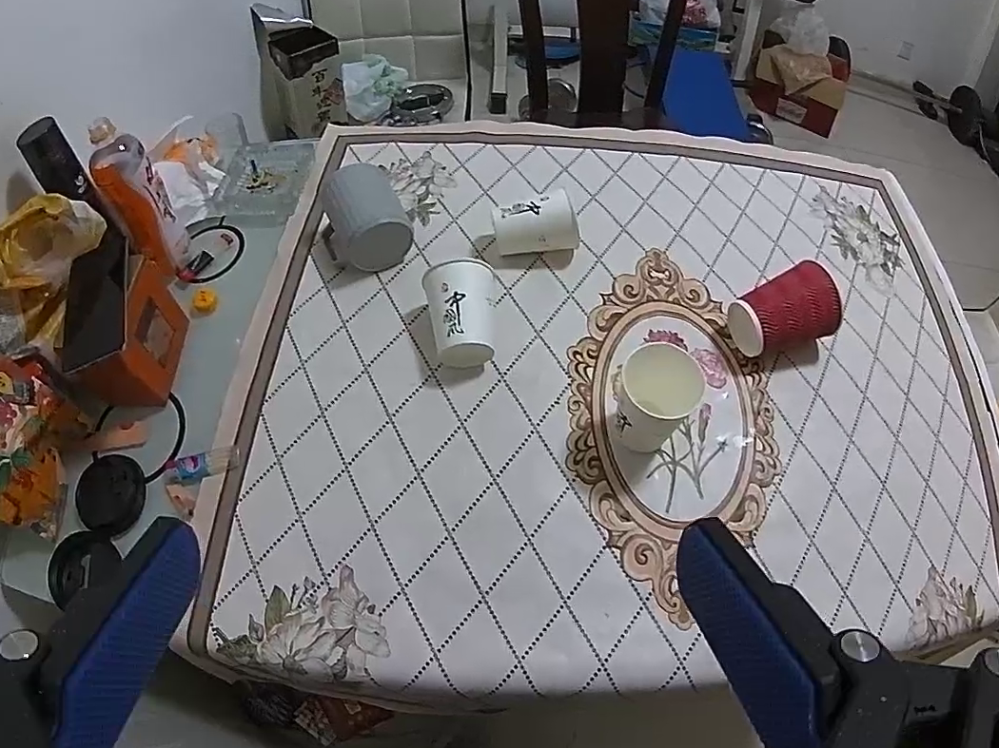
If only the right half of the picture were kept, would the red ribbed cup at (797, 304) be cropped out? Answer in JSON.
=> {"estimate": "no"}
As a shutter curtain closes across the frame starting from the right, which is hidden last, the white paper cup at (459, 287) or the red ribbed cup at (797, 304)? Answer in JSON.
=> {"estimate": "the white paper cup"}
